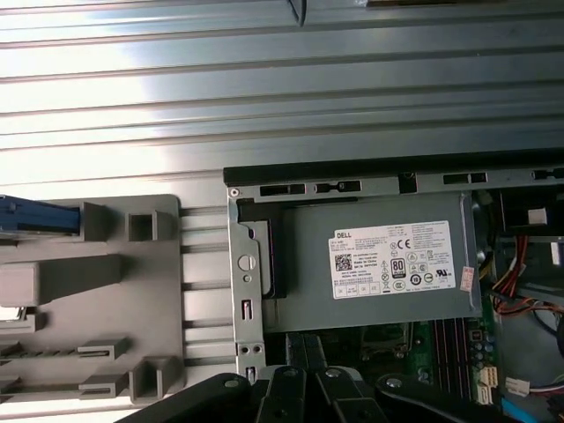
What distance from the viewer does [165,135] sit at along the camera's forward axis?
380 millimetres

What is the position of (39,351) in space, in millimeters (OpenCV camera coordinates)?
(-252, 140, 358)

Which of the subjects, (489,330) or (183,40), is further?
(183,40)

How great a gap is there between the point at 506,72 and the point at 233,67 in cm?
30.7

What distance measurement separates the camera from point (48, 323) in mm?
360

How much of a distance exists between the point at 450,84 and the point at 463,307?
0.915 feet

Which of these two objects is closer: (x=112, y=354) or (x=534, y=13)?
(x=112, y=354)

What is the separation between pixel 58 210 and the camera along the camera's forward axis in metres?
0.300

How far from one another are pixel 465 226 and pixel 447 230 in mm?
12

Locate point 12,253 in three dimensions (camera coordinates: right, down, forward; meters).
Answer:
(-0.283, 0.039, 0.362)

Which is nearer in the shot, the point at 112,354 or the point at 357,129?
the point at 112,354

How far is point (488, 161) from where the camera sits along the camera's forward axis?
0.212 m

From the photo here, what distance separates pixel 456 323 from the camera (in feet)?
1.151

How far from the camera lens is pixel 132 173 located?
1.238 feet

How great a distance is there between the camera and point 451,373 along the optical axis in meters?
0.348

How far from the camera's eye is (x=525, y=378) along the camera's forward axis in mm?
363

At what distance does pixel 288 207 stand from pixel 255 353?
88 millimetres

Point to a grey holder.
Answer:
(97, 292)
